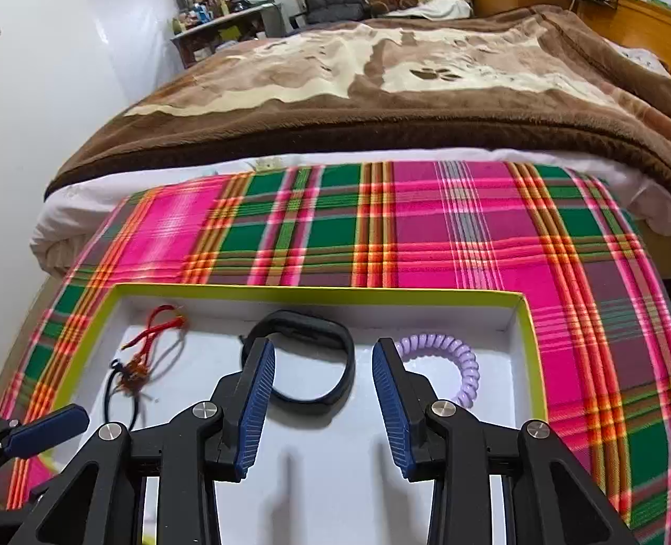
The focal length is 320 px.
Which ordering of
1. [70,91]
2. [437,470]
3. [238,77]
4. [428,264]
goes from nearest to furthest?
[437,470], [428,264], [238,77], [70,91]

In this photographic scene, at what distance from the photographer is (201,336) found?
202 mm

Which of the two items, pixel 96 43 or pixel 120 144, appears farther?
pixel 96 43

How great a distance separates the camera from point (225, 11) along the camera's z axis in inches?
68.16

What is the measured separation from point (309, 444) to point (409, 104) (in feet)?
1.633

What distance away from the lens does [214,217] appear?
0.945 ft

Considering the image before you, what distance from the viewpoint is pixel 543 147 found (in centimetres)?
33.9

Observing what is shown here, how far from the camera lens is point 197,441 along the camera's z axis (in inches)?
2.54

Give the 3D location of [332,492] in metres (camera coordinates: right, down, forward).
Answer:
(0.000, 0.106, 0.131)

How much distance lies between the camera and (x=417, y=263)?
8.45 inches

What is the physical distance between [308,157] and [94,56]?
1712mm

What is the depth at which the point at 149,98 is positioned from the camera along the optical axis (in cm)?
74.3

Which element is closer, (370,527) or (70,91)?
(370,527)

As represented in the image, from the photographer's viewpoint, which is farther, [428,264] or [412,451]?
[428,264]

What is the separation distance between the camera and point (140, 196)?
13.83 inches

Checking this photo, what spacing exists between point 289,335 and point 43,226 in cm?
70.5

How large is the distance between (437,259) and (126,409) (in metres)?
0.237

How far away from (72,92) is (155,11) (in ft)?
3.253

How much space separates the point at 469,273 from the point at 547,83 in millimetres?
725

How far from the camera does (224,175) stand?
33.0 centimetres

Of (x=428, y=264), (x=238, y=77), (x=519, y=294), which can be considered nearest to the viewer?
(x=519, y=294)

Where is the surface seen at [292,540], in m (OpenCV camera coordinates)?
(-0.019, 0.129, 0.116)

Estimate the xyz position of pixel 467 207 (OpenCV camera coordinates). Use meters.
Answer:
(0.105, -0.051, 0.240)
